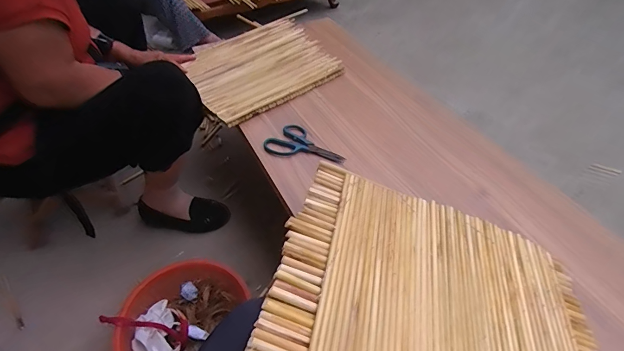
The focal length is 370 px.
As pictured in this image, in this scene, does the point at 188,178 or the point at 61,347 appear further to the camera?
the point at 188,178

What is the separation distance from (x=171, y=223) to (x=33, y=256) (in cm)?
34.8

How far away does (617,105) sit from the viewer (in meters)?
1.29

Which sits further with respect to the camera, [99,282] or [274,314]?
[99,282]

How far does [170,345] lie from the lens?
741 mm

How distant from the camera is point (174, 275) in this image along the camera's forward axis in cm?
80.8

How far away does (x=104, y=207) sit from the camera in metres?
1.06

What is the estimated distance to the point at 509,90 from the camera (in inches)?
53.45

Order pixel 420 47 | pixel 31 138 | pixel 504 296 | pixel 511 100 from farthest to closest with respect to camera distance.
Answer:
1. pixel 420 47
2. pixel 511 100
3. pixel 31 138
4. pixel 504 296

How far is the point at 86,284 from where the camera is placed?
911mm

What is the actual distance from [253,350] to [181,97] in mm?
541

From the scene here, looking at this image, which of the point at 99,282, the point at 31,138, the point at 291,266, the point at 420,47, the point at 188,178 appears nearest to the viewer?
the point at 291,266

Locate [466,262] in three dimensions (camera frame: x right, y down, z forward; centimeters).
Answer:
(22.1, 12.5, 53.3)

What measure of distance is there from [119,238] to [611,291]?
1.07 meters

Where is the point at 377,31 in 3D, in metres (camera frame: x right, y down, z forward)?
(0.289, -0.636, 1.638)

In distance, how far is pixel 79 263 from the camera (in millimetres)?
944

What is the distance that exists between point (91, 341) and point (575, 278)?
3.128ft

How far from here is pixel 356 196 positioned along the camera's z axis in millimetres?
559

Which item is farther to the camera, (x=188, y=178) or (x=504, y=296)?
(x=188, y=178)

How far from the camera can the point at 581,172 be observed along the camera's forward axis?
41.64 inches

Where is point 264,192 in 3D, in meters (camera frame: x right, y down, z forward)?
(-0.131, 0.048, 1.037)

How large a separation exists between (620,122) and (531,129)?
0.32 meters

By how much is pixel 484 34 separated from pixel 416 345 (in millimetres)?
1581
